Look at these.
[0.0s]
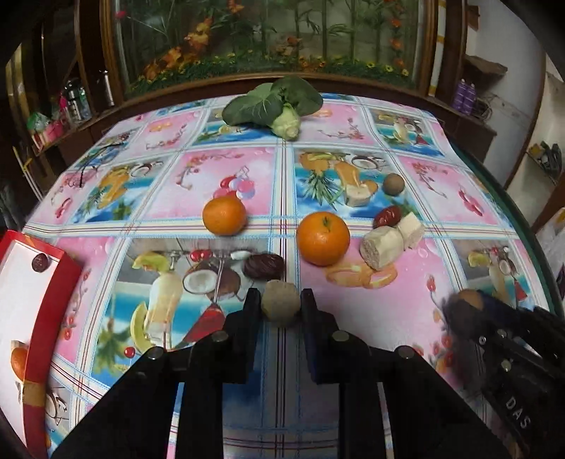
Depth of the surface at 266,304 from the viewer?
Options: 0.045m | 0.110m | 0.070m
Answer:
0.110m
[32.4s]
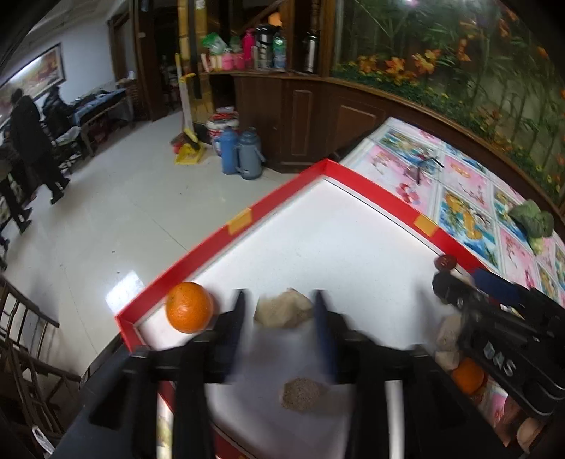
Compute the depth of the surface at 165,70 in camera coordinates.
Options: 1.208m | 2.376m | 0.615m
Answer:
2.376m
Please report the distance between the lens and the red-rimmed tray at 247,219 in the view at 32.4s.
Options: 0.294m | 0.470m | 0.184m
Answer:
0.184m
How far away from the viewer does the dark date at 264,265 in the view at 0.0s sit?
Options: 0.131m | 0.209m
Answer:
0.131m
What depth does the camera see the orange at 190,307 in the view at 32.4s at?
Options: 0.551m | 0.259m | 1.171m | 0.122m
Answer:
0.122m
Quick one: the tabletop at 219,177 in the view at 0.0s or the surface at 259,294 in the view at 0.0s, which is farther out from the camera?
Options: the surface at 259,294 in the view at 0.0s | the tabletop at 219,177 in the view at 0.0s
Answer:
the tabletop at 219,177 in the view at 0.0s
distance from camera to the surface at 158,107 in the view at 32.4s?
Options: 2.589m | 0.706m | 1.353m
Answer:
2.589m
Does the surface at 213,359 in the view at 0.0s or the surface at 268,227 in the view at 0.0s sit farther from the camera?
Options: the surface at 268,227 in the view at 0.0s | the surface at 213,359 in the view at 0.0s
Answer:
the surface at 268,227 in the view at 0.0s
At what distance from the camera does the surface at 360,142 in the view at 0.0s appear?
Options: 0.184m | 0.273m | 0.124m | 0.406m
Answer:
0.273m
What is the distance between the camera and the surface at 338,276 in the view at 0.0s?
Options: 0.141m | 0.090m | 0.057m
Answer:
0.141m
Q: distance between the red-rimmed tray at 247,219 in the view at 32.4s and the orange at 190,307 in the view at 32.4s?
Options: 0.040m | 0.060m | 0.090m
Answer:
0.090m
